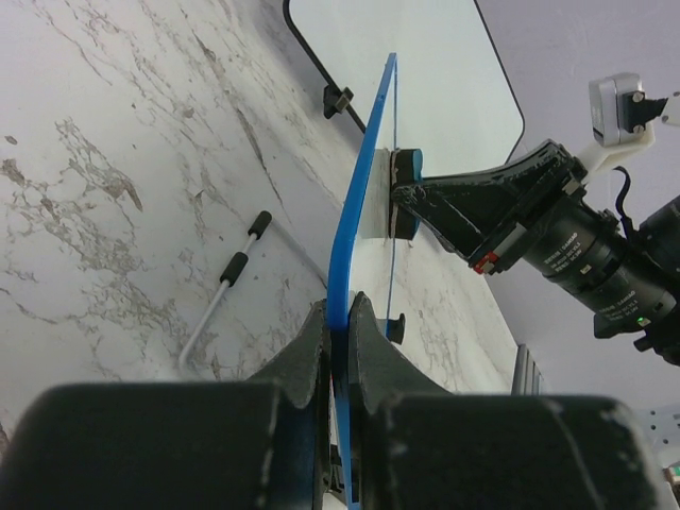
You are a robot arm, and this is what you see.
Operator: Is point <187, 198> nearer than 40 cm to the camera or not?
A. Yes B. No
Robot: A
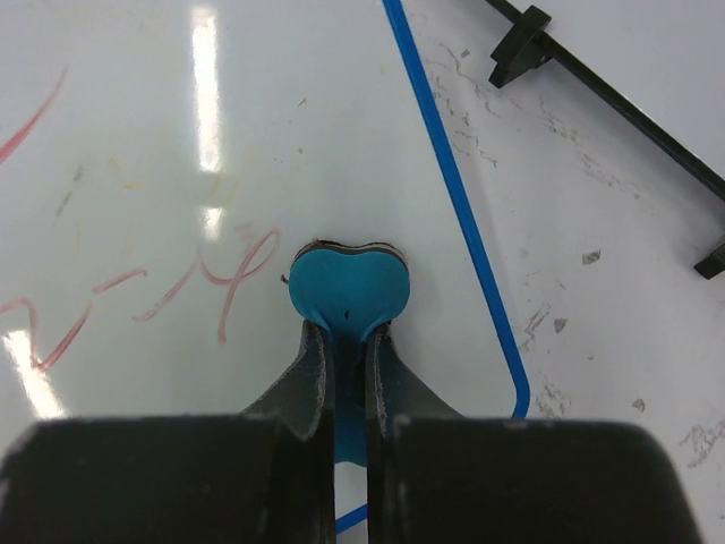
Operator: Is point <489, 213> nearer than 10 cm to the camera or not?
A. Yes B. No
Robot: B
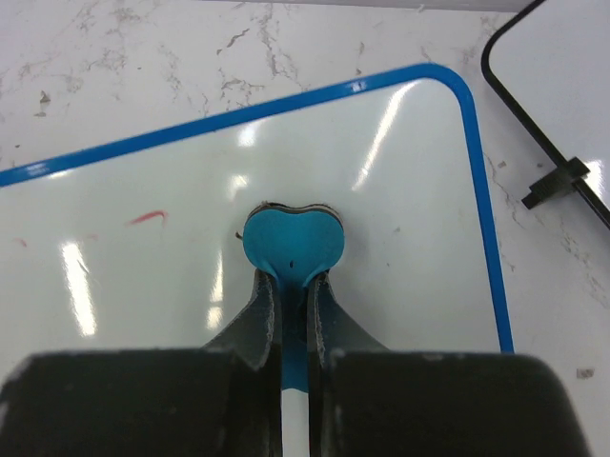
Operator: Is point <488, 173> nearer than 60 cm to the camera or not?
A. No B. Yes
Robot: B
